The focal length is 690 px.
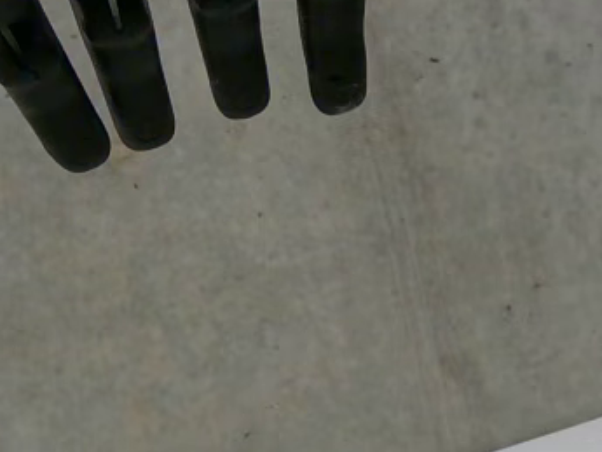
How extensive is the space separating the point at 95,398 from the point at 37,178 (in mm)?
221

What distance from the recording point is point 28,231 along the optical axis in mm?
672

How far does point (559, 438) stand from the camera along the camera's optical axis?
2.341 ft

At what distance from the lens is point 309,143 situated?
2.305 ft

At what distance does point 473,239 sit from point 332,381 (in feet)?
0.697

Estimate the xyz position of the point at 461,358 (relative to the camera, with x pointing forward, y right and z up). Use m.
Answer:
(0.725, 0.174, -0.144)

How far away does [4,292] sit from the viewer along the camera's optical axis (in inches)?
26.40

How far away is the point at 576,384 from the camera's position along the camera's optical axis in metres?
0.742

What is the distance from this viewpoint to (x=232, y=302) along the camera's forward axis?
69.5 centimetres

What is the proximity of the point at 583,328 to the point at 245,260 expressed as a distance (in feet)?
1.256

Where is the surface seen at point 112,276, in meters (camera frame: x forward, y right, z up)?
(0.682, -0.185, -0.051)

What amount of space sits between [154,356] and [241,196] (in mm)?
184

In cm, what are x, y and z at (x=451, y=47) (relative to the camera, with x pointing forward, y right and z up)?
(71.9, 15.4, 18.0)

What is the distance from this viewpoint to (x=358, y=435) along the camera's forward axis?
71.2 centimetres

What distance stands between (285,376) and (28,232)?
287 millimetres

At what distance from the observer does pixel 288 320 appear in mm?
702

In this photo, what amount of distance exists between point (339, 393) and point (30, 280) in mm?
328

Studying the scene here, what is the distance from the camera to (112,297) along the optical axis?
68.2cm
